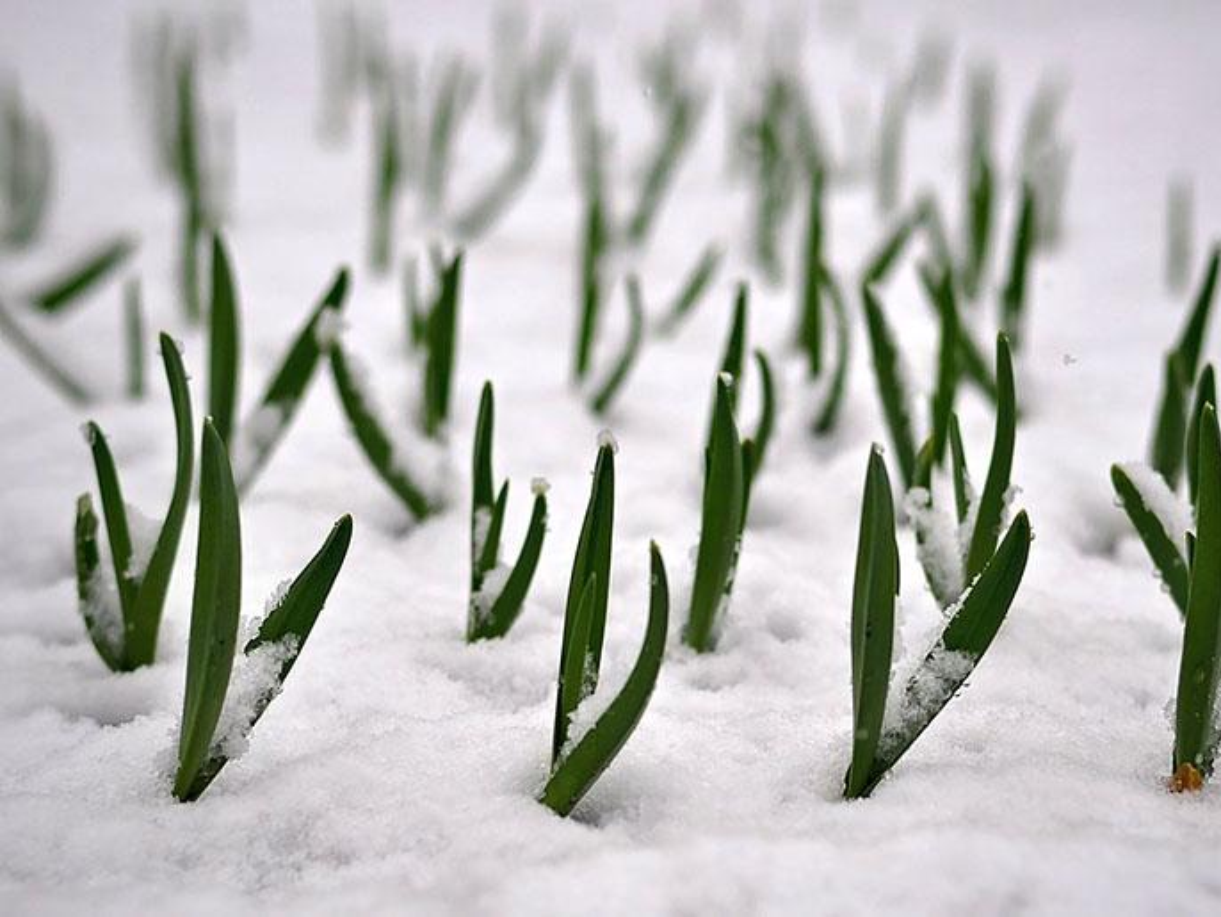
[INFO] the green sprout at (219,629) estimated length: 0.089 meters
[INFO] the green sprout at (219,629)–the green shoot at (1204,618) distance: 0.239 meters
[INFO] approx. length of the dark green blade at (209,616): 0.089 meters
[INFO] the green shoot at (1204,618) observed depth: 0.390 meters
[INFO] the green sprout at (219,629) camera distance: 0.386 meters
